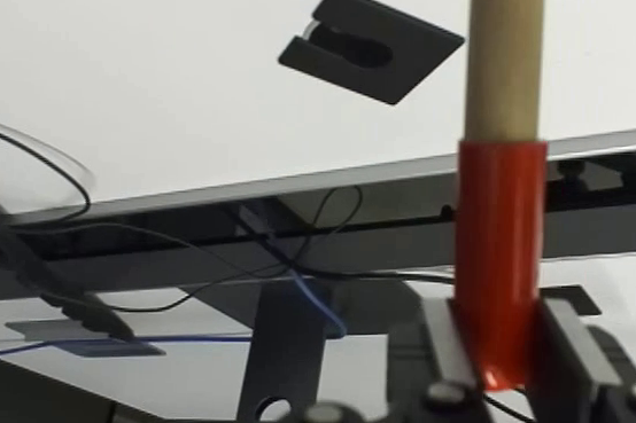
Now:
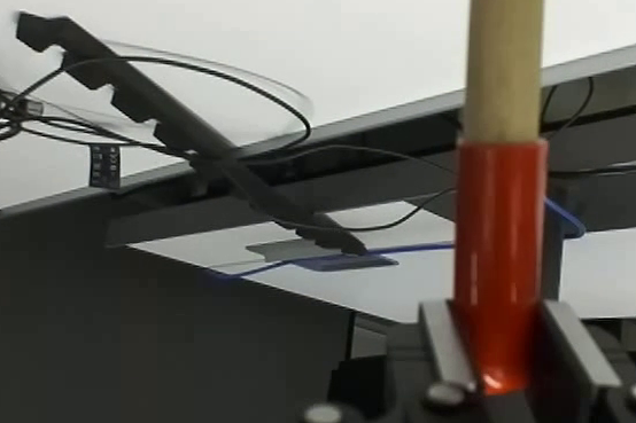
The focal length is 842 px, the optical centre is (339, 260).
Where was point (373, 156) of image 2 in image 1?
[151, 239]
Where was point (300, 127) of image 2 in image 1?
[79, 201]
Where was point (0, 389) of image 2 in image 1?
out of view
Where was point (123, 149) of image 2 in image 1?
out of view
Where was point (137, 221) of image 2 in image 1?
out of view
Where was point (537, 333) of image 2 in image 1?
on the gripper
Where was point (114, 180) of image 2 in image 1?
out of view
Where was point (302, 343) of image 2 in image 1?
out of view
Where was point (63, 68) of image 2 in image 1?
out of view
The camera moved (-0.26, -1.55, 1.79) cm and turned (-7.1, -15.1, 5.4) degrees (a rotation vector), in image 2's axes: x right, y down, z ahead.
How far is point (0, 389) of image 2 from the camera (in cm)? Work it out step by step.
Same point in image 1: out of view, so can't triangulate
Estimated depth ≈ 117.3 cm
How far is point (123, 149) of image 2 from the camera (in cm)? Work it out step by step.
Same point in image 1: out of view, so can't triangulate
Estimated depth ≈ 81.1 cm
